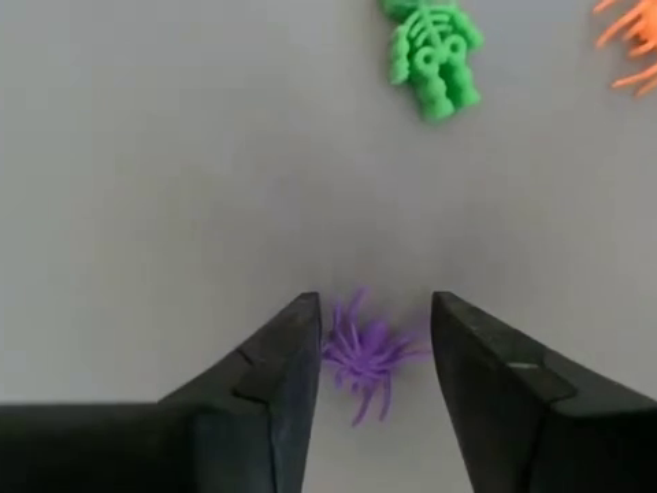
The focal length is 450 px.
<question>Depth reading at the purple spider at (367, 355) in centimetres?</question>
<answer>Roughly 11.5 centimetres</answer>
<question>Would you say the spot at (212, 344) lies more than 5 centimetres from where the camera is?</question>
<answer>Yes</answer>
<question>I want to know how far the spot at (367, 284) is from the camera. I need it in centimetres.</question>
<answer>Roughly 11.2 centimetres</answer>
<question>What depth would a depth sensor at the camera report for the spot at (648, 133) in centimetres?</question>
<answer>Roughly 11.2 centimetres</answer>
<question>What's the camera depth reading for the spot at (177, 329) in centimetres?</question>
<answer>Roughly 11.0 centimetres</answer>
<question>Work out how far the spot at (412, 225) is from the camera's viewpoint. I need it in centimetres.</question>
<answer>Roughly 11.1 centimetres</answer>
